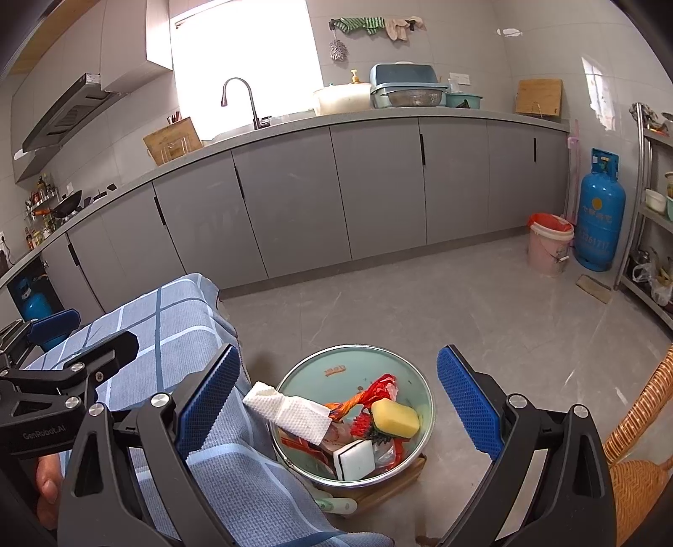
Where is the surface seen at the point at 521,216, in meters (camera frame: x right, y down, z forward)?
(1.145, -0.375, 1.281)

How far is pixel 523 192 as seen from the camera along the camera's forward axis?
1200 millimetres

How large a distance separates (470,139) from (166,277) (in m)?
1.717

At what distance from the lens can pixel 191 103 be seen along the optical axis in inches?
46.72

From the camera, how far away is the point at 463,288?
107.1 centimetres

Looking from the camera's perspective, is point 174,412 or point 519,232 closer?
point 174,412

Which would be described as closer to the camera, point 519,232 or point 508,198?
point 508,198

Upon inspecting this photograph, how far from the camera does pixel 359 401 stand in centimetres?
39.1

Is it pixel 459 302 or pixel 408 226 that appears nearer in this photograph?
pixel 459 302

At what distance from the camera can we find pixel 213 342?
0.326 metres

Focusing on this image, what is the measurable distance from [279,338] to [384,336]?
16.45 inches

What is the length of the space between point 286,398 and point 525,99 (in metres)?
2.250

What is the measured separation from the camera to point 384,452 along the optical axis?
1.057 feet

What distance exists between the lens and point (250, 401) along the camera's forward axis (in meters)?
0.267

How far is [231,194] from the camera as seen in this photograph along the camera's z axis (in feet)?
3.386

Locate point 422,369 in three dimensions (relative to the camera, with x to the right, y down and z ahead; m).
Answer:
(0.278, 0.303, 0.776)

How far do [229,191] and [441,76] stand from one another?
5.207 feet

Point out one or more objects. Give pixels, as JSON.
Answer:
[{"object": "blue gas cylinder", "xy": [599, 214]}]
